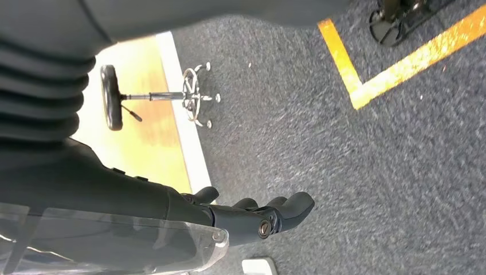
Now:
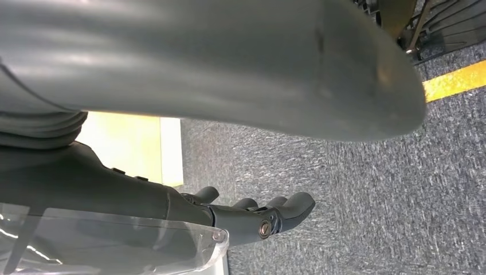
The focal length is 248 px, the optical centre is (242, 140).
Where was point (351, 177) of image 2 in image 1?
[385, 154]
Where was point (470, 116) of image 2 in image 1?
out of view
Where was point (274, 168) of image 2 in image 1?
[304, 165]
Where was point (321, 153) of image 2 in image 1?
[349, 137]
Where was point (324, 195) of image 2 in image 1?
[362, 179]
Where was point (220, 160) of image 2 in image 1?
[247, 170]
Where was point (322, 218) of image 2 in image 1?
[366, 205]
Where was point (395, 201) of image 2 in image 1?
[442, 167]
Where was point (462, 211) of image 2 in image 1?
out of view
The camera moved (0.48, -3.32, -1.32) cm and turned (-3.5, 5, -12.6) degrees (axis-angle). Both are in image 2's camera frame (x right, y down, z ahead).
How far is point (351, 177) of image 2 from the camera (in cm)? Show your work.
Match in image 1: (385, 154)
Lens distortion: small
Without the rotation = (385, 154) rotated by (3.5, -5, 12.6) degrees = (353, 166)
Shift in y = 166 - 177 = -11 px
Pixels from centre = 166 - 140 = 26 px
Depth = (focal length * move down - pixels from centre * move ahead) / shift = (248 * (-3.32) - 26 * (-1.32)) / (-11) = (-823.36 - (-34.32)) / (-11) = -789.04 / (-11) = 71.7 cm
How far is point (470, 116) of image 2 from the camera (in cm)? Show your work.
Match in image 1: out of view, so can't triangulate
Estimated depth ~ 49.9 cm
